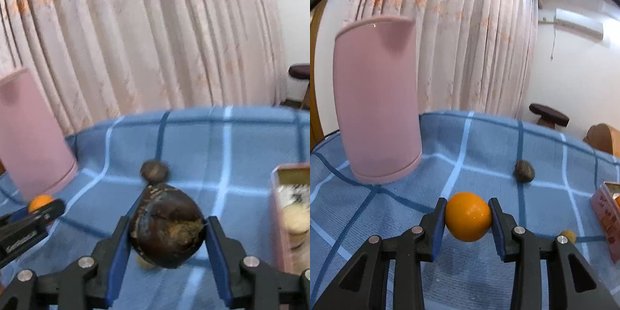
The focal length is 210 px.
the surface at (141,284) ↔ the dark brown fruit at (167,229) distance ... 11.0 cm.
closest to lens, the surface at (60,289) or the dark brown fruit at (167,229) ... The surface at (60,289).
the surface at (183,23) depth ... 109.2 cm.
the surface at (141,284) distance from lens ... 16.6 cm.
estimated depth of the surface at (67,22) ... 81.8 cm.
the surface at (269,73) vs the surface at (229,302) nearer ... The surface at (229,302).
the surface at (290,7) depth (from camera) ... 150.3 cm.
